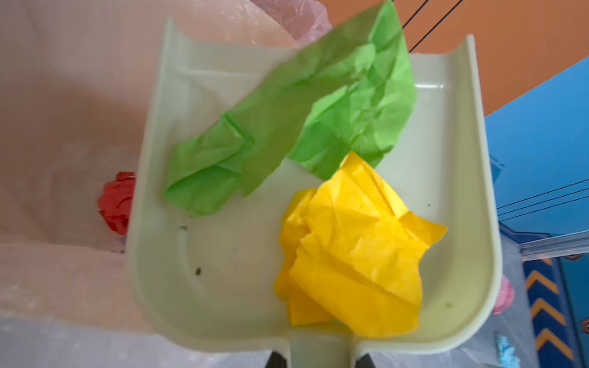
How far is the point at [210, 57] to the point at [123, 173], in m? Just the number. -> 0.278
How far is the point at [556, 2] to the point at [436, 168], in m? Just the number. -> 0.421
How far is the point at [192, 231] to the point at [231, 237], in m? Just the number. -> 0.016
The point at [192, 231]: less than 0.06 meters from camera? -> no
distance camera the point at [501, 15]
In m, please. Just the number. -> 0.359
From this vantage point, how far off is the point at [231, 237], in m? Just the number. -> 0.110
